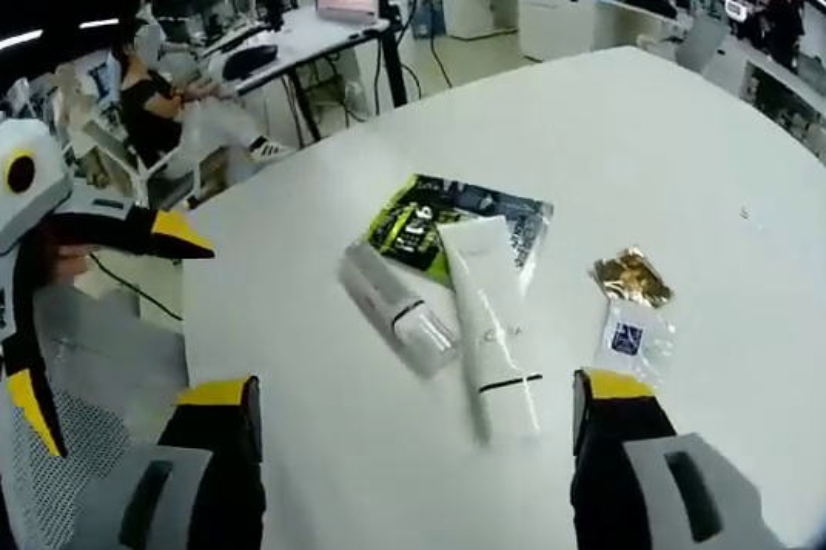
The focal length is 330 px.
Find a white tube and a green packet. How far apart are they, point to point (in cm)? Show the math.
White tube: at (478, 242), depth ≈ 27.0 cm
Green packet: at (404, 234), depth ≈ 30.5 cm
Difference across the image ≈ 6.3 cm
Depth difference = 30.5 - 27.0 = 3.5 cm
Distance = √(difference across the image² + depth difference²) = √(6.3² + 3.5²) = 7.2 cm
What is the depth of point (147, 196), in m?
1.058
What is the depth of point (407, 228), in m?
0.309
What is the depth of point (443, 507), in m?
0.149
